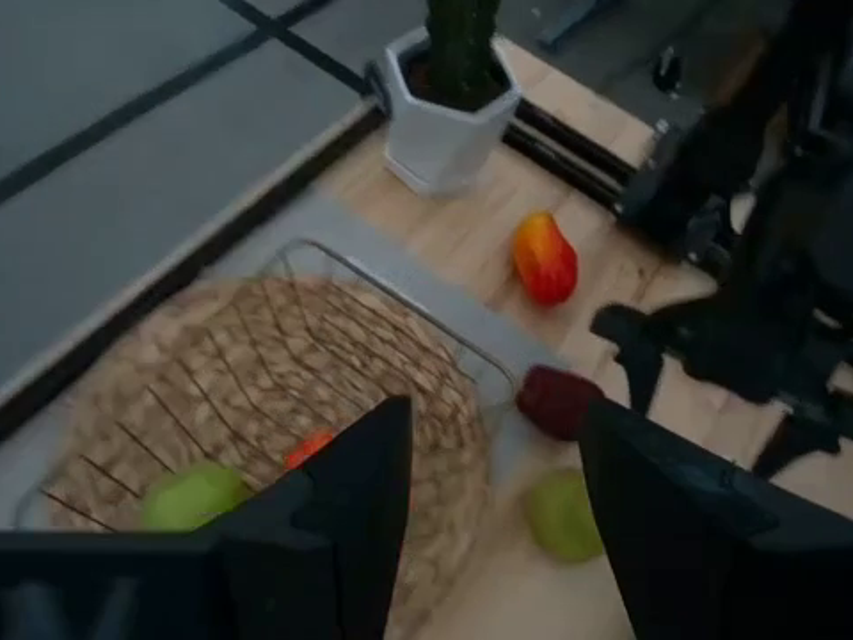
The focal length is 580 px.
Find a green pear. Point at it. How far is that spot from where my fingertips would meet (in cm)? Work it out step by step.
Where the fingertips would meet: at (503, 426), depth ≈ 11.0 cm
Green pear: at (558, 507), depth ≈ 49.1 cm
Forward = object depth − fingertip depth = 49.1 − 11.0 = 38.1 cm
Right of the fingertips ≈ 8.3 cm
Down from the fingertips ≈ 13.6 cm
Straight-line distance = √(forward² + right² + down²) = √(38.1² + 8.3² + 13.6²) = 41.3 cm
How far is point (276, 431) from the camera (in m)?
0.519
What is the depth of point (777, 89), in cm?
54.5
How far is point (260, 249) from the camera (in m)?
0.616
